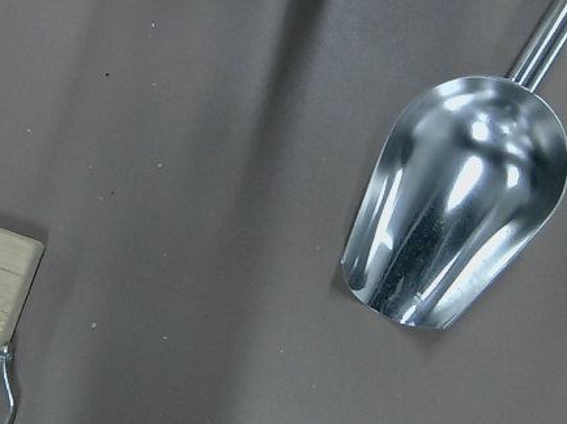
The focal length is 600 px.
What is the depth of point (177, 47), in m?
0.389
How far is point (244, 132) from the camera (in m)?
0.379
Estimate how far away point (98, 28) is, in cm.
39.2
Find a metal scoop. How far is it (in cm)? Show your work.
Pixel: (470, 172)
Edge pixels: (442, 84), (563, 188)
Size in the image = sqrt((563 - 442)**2 + (188 - 84)**2) = 160 px
Physical size ~ 8.6 cm
Distance from the camera = focal length * physical size / size in the image = 600 * 8.6 / 160 = 32.2 cm
